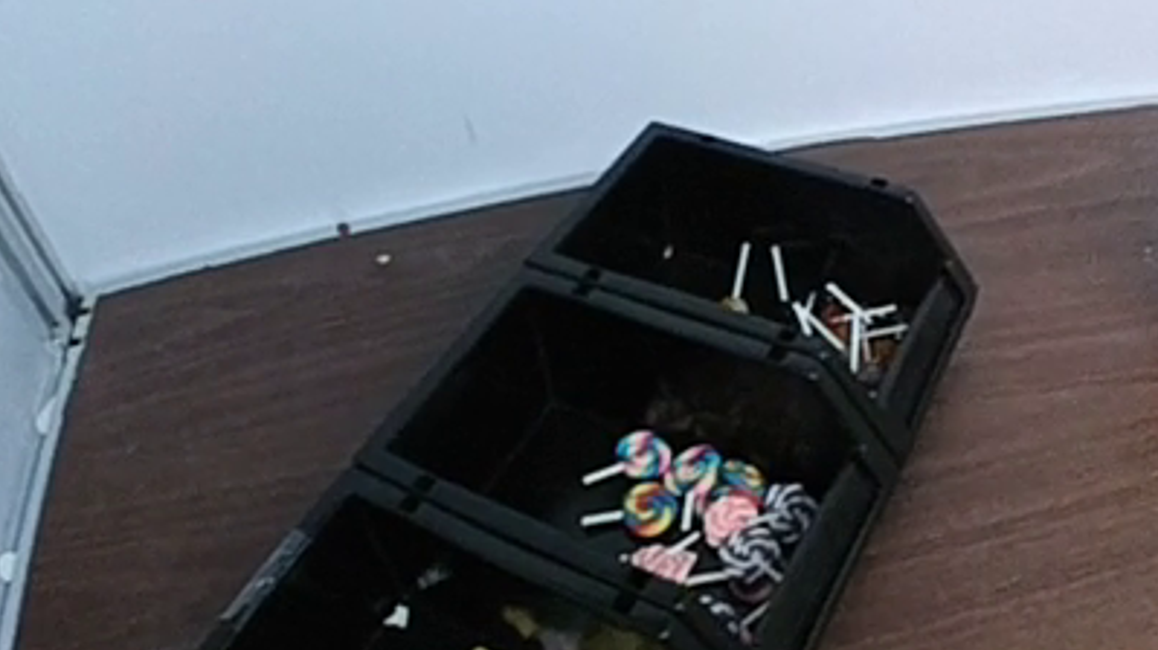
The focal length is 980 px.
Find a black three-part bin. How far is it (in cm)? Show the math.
Position in the image: (445, 549)
Endpoints: (404, 401), (819, 641)
Apparent size = sqrt((819 - 404)^2 + (641 - 401)^2) = 479 px
True size: about 18.2 cm
Depth = focal length * true size / apparent size = 980 * 18.2 / 479 = 37.2 cm
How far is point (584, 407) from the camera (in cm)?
46.4
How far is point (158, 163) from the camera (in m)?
0.555
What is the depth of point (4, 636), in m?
0.416
